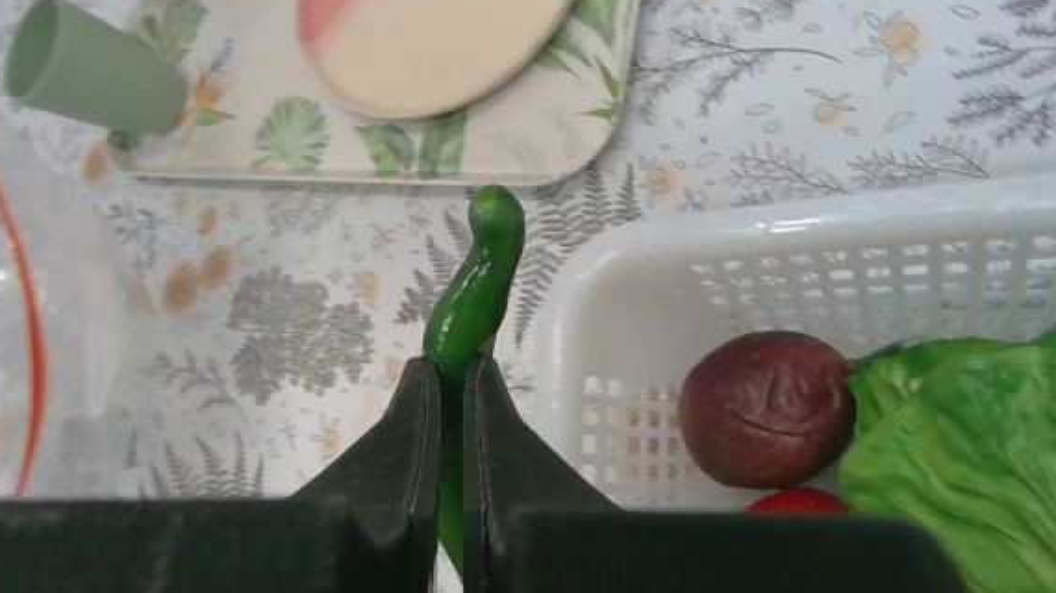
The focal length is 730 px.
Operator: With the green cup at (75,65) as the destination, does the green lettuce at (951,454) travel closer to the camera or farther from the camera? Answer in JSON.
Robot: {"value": "farther"}
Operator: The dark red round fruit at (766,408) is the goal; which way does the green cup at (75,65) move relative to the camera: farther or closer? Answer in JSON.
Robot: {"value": "closer"}
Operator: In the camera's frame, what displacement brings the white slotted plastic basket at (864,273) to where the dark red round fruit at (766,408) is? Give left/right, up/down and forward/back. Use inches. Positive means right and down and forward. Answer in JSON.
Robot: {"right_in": -0.7, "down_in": 1.8, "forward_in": 1.2}
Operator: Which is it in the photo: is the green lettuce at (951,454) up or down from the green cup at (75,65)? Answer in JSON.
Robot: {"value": "down"}
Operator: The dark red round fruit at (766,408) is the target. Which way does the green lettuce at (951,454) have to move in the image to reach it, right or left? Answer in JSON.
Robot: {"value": "left"}
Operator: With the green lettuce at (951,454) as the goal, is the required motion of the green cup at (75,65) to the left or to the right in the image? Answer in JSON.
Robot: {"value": "right"}
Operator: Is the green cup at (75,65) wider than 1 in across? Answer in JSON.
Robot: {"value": true}
